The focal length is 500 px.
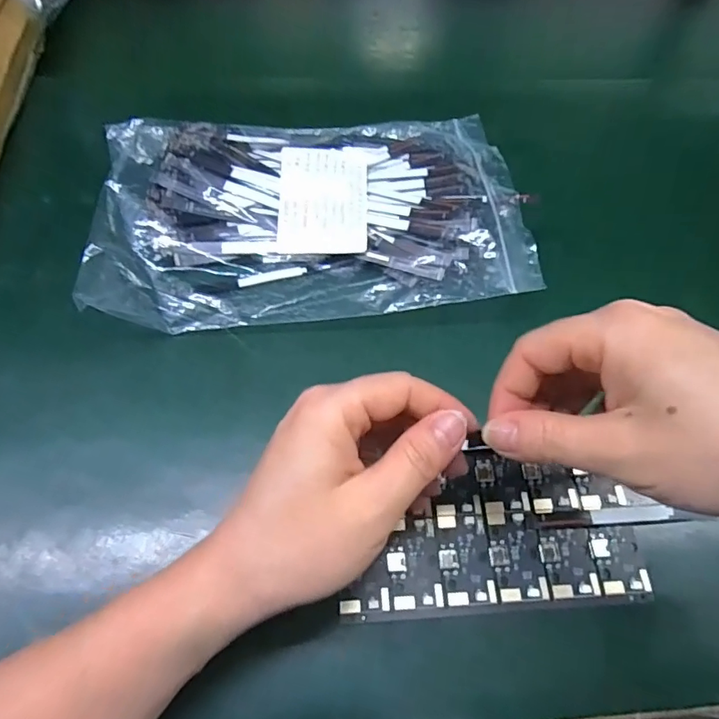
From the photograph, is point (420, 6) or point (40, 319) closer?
point (40, 319)

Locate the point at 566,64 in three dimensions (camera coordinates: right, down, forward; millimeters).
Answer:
(900, -1278, 2165)

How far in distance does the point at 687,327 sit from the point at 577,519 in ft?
0.38

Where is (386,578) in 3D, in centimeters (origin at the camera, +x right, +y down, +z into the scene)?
(1.1, 9.1, 20.6)

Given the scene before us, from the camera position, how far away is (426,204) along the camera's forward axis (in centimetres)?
27.9

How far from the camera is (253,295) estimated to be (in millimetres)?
267

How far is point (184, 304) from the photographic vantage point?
10.20 inches

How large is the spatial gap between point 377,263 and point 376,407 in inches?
5.05

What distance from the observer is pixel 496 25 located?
2.23 meters

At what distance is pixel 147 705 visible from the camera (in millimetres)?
147

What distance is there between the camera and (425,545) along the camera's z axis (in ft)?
0.70

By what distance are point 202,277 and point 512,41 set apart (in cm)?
253.6

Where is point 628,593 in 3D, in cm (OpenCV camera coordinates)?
(11.3, 9.8, 20.8)

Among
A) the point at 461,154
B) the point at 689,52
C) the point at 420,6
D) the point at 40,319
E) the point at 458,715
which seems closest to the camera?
the point at 458,715

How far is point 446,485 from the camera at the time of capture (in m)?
0.23

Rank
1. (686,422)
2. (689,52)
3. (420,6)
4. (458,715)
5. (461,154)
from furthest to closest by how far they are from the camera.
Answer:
(420,6) → (689,52) → (461,154) → (458,715) → (686,422)

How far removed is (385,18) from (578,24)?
0.81m

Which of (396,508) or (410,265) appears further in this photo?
(410,265)

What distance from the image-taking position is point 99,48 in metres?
0.39

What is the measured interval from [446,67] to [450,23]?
7.08 inches

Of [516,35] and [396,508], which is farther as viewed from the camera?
[516,35]

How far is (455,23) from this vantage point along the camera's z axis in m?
2.26

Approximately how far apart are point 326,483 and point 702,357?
107mm
